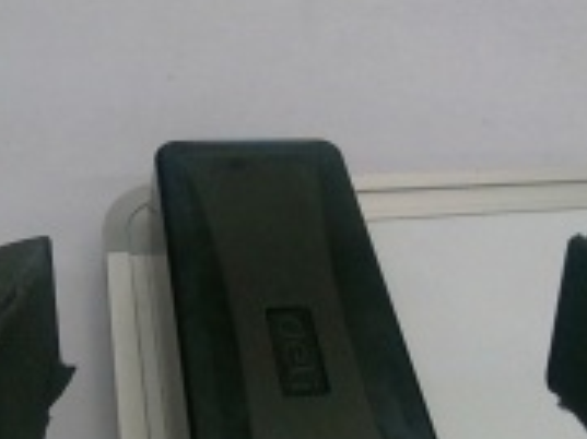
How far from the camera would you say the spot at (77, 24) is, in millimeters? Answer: I'd say 264 mm.
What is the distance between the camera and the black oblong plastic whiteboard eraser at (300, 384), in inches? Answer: I'd say 5.6 in.
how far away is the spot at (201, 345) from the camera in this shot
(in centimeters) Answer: Estimated at 14.3 cm.
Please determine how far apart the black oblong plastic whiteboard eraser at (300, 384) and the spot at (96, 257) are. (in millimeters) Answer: ~83 mm
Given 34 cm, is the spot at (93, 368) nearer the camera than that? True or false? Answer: true
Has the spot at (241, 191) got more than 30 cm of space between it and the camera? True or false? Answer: false
